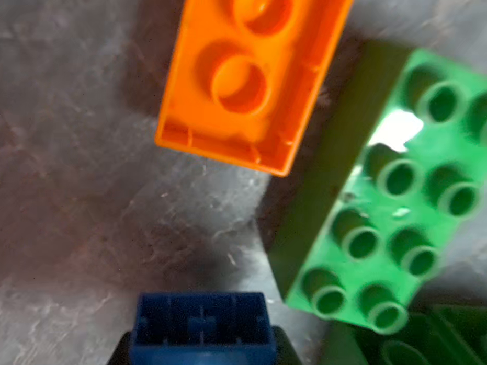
Q: In this photo, which edge of the blue brick at (202, 341) faces toward the green brick at (425, 128): right or left?
A. left B. right
A: B. right
Q: If the image were rotated 180 degrees, which side of the blue brick at (202, 341) would the green brick at (425, 128) be on, right or left?
A. left B. right
A: A. left
